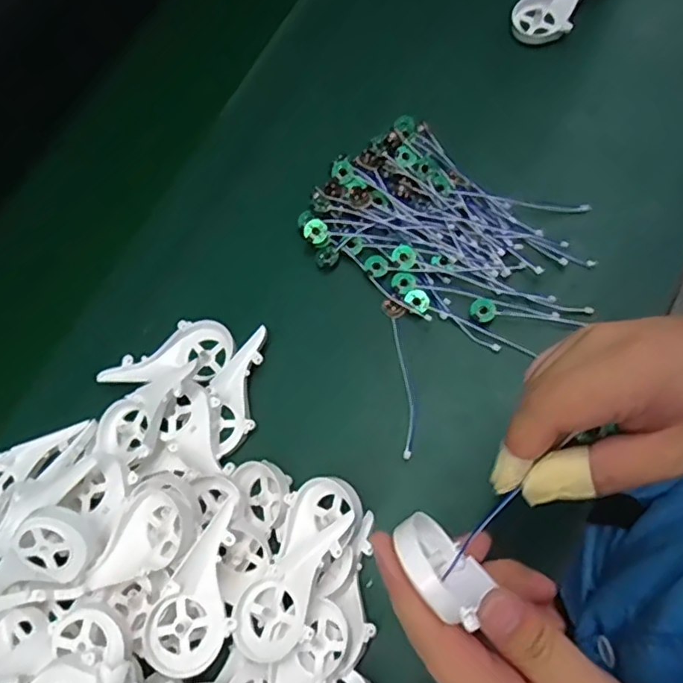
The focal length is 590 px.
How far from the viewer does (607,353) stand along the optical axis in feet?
0.775

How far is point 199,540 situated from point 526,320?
0.845 ft

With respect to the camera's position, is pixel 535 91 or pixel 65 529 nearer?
pixel 65 529

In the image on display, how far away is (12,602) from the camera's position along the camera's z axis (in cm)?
35.9

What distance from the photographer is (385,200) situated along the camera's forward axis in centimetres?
44.0

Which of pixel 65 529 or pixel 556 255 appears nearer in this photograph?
pixel 65 529

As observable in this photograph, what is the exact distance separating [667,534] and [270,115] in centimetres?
45.4

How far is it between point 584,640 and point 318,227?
1.187 ft

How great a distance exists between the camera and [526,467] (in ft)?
0.845

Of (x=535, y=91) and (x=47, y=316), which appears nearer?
(x=535, y=91)

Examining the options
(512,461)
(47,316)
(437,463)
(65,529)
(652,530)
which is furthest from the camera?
(47,316)

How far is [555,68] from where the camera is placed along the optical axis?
1.582 feet

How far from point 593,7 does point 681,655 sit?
483mm

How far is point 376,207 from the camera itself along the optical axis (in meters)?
0.440

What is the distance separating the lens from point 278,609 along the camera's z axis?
350 mm

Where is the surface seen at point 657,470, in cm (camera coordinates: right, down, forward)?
(13.2, 5.4, 24.4)

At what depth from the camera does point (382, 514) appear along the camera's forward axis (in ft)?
1.266

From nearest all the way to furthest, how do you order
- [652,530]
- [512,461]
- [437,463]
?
[512,461], [437,463], [652,530]

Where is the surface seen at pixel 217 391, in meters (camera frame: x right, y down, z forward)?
(-0.088, 0.035, 0.422)

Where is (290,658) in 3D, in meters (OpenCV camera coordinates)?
(-0.029, 0.184, 0.348)

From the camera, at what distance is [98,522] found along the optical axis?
369 millimetres

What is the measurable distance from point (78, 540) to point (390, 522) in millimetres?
186

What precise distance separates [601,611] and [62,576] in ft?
1.199
